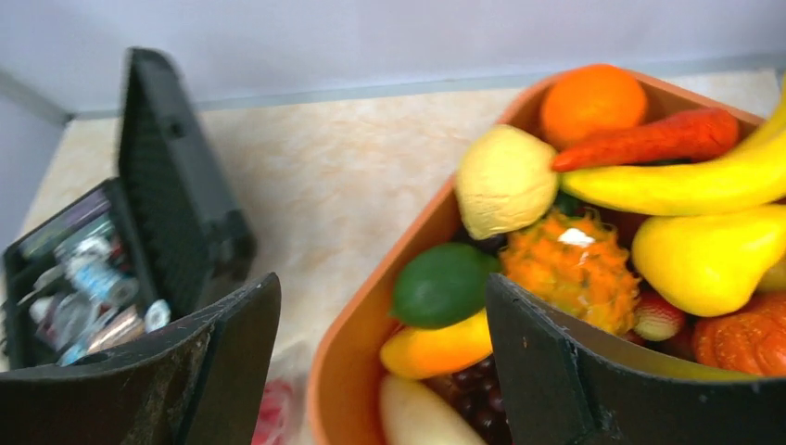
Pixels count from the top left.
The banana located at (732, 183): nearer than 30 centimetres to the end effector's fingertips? yes
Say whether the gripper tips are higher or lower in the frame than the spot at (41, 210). lower
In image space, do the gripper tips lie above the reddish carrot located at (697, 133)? no
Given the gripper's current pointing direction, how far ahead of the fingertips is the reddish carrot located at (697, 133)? 13.9 centimetres
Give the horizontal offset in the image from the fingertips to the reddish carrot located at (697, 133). right 21.0 centimetres
